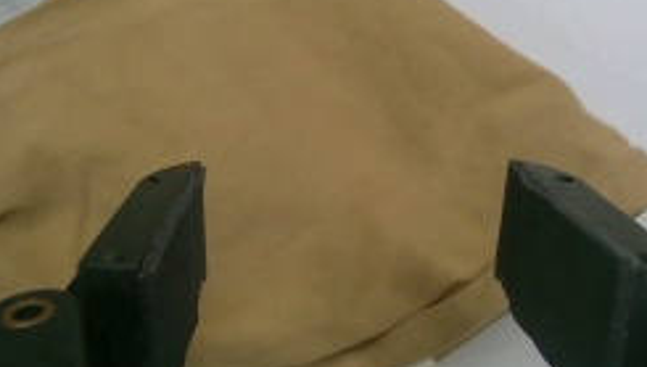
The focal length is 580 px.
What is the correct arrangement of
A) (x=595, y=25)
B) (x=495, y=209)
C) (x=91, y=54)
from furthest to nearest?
(x=595, y=25)
(x=91, y=54)
(x=495, y=209)

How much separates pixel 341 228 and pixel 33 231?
0.287 feet

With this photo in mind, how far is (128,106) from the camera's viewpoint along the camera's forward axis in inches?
6.88

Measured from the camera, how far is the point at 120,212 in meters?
0.083

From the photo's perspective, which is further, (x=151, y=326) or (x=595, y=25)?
(x=595, y=25)

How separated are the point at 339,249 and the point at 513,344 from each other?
5.2 cm

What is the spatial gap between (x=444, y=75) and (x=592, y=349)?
4.56 inches

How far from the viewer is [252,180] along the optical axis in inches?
6.43

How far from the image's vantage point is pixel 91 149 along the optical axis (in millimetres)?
167

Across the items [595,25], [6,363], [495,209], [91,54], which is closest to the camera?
[6,363]

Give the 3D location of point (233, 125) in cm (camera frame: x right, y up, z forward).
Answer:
(-2.7, 1.8, 17.2)

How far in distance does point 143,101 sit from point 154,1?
0.042 m

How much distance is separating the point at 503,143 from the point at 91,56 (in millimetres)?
132

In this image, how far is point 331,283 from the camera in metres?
0.144

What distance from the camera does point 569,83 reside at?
193 mm

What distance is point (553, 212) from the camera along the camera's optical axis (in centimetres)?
8.6

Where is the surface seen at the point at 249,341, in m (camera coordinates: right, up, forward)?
(-0.017, -0.036, 0.131)

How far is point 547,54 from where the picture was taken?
0.200m

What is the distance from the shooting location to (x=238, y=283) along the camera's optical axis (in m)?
0.143

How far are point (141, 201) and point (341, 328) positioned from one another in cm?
6.8

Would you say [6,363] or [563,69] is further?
[563,69]

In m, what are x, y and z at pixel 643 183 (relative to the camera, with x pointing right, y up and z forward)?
(0.090, 0.000, 0.165)
